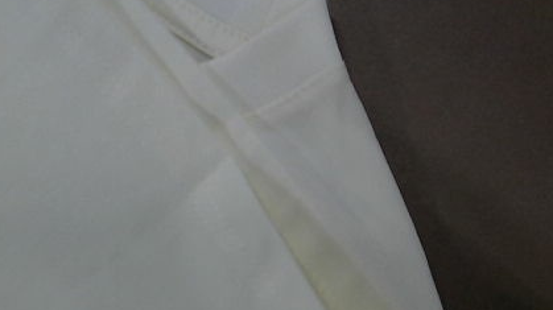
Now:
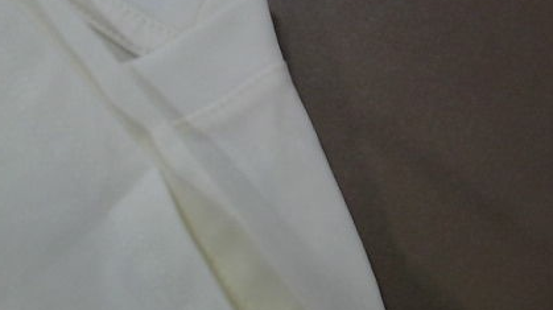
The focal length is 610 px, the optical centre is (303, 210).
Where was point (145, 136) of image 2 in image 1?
[221, 128]
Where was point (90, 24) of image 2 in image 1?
[170, 29]
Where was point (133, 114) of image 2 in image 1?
[210, 108]
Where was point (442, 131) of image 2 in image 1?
[483, 121]
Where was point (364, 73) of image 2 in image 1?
[414, 70]
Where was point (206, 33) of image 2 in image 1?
[273, 36]
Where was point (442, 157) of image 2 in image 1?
[483, 144]
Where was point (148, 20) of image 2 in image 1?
[221, 25]
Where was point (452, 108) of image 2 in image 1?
[492, 101]
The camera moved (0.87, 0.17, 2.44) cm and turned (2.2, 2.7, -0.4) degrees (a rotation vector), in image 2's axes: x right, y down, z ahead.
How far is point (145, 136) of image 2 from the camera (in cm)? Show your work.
Match in image 1: (221, 128)
Lens distortion: small
With the camera's turn undone = (221, 128) rotated by (-2.2, -2.7, 0.4) degrees = (192, 151)
Parallax in x = 192 - 145 = 47 px
Pixels from centre = 192 - 303 = -111 px
Depth = (focal length * move right - pixels from centre * move ahead) / parallax = (610 * 0.87 - (-111) * 2.44) / 47 = (530.7 - (-270.84)) / 47 = 801.54 / 47 = 17.1 cm
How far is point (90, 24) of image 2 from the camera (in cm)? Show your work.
Match in image 1: (170, 29)
Lens distortion: small
With the camera's turn undone = (170, 29) rotated by (-2.2, -2.7, 0.4) degrees = (142, 51)
Parallax in x = 142 - 90 = 52 px
Pixels from centre = 142 - 303 = -161 px
Depth = (focal length * move right - pixels from centre * move ahead) / parallax = (610 * 0.87 - (-161) * 2.44) / 52 = (530.7 - (-392.84)) / 52 = 923.54 / 52 = 17.8 cm
